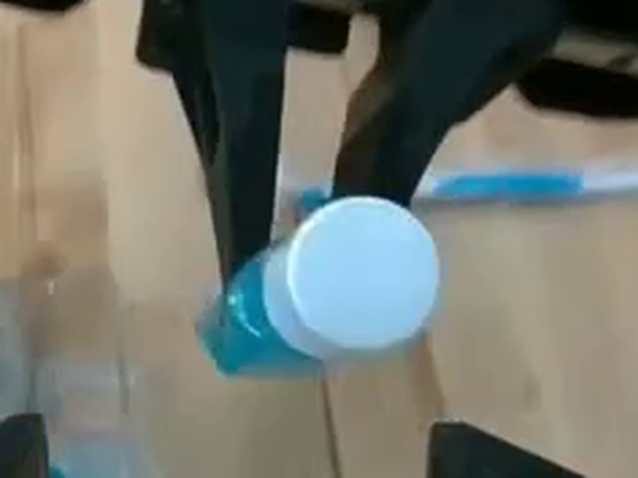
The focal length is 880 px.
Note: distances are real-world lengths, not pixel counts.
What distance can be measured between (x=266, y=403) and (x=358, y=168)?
18.5 centimetres

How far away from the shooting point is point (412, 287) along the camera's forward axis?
0.12 meters

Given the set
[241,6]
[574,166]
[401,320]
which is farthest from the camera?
[574,166]

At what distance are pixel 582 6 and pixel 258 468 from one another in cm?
21.1

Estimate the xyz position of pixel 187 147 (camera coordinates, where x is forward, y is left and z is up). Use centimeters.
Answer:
(41.8, 6.4, 4.4)

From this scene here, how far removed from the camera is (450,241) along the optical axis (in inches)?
15.37

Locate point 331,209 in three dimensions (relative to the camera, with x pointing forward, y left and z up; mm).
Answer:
(122, -1, 4)

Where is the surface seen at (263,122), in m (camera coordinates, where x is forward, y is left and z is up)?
(0.178, 0.012, 0.023)

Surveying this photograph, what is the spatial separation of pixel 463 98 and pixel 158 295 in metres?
0.22

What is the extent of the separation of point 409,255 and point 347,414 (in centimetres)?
24.3

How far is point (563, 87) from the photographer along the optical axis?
23.6cm

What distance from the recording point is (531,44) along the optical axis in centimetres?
19.3

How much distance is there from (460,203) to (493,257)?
0.095ft

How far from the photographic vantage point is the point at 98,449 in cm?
34.5

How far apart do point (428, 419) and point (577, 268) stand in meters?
0.09

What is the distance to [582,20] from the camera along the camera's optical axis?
0.21m

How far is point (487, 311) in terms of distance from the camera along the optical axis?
374 millimetres

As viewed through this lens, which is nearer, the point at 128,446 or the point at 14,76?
the point at 128,446

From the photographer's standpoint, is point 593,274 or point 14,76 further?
point 14,76

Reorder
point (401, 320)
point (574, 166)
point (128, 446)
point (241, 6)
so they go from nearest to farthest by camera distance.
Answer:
1. point (401, 320)
2. point (241, 6)
3. point (128, 446)
4. point (574, 166)

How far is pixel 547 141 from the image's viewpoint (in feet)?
1.35

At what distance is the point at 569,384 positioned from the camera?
0.36m

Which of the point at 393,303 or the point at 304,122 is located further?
the point at 304,122
